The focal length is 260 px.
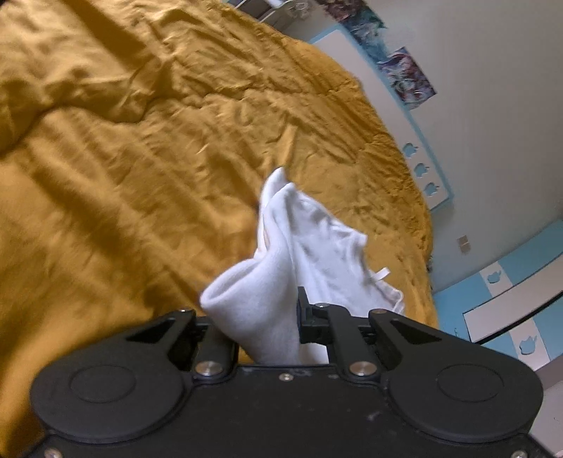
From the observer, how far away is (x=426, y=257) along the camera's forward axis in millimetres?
1474

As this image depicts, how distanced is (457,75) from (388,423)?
85.43 inches

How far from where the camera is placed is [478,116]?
1.466 m

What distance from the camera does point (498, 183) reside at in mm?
1616

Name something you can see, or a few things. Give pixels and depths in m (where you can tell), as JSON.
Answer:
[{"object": "white shirt", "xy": [310, 239]}, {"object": "quilt", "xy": [141, 159], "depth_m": 0.137}]

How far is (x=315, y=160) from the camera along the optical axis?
47.7 centimetres

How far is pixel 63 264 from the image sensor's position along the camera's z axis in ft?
0.246

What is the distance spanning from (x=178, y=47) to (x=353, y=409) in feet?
1.246

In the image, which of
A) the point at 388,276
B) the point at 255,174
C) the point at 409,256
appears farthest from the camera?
the point at 409,256

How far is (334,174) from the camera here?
52.8 cm

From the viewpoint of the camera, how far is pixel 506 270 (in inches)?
65.82

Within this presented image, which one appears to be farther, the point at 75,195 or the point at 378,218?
the point at 378,218

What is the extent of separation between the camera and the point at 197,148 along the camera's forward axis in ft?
0.688

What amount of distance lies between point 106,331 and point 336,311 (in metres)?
0.097

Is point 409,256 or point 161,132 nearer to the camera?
point 161,132

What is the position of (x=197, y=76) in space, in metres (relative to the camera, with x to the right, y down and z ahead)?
(-0.110, -0.186, 0.269)

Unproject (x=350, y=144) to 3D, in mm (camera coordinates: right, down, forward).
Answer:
(279, -372, 1093)

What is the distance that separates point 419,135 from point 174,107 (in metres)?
1.865
